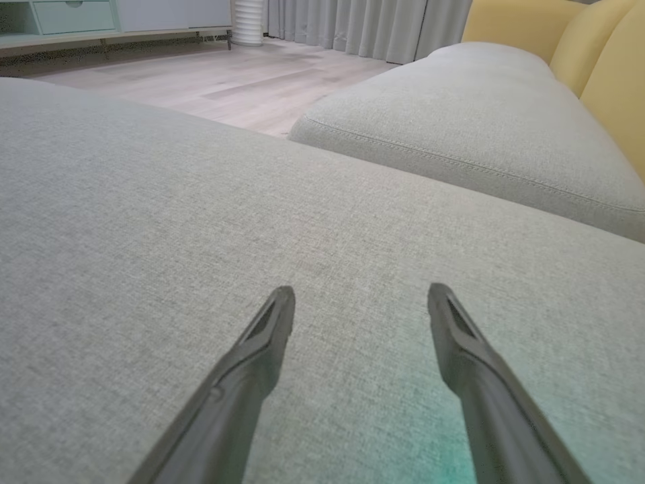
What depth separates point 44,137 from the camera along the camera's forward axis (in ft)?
0.848

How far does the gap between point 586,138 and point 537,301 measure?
21.41 inches

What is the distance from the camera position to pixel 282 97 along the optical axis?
6.215 ft

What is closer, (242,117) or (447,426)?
(447,426)

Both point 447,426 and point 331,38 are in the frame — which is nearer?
point 447,426

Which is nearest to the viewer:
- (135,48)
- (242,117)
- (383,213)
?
(383,213)

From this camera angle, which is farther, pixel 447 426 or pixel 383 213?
pixel 383 213

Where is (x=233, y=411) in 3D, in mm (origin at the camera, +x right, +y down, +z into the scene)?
(-18, 34, 66)

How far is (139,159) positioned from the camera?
0.236 m

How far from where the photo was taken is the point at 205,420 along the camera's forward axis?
6.2 cm

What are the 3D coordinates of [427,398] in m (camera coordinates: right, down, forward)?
(0.035, 0.053, 0.105)

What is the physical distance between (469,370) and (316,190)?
0.545 feet

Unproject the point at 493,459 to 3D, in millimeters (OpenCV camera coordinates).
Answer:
(32, 41, 56)

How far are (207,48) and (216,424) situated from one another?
336.8 cm

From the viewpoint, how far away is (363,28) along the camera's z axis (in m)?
3.418

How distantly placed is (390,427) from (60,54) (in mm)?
2918

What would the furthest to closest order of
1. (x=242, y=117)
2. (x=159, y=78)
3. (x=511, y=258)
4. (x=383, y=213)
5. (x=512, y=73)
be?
(x=159, y=78) > (x=242, y=117) > (x=512, y=73) > (x=383, y=213) > (x=511, y=258)

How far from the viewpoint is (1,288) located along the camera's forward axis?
0.445 ft

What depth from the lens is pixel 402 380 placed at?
110mm

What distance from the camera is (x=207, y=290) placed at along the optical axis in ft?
0.456

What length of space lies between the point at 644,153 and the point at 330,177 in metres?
0.639

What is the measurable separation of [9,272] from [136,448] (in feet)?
0.335

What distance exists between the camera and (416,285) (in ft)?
0.491
